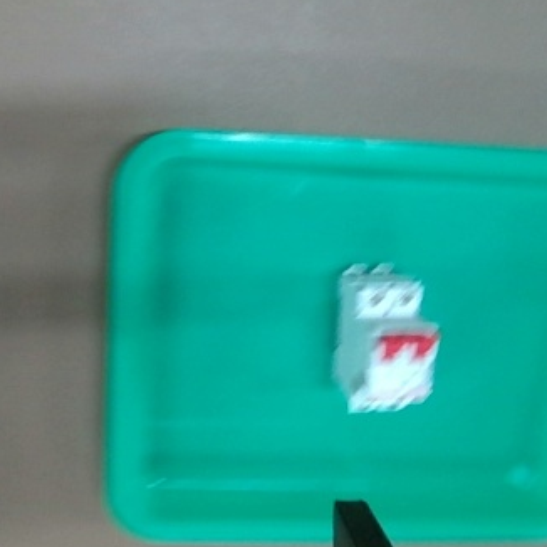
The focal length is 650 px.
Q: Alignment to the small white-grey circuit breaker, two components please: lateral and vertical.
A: Right 12.2 cm, then up 0.1 cm
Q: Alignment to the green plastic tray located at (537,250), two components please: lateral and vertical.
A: Right 23.8 cm, then up 4.8 cm
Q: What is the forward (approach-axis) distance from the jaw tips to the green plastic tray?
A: ~25.2 cm
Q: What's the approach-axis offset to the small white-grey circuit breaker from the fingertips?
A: ~18.6 cm
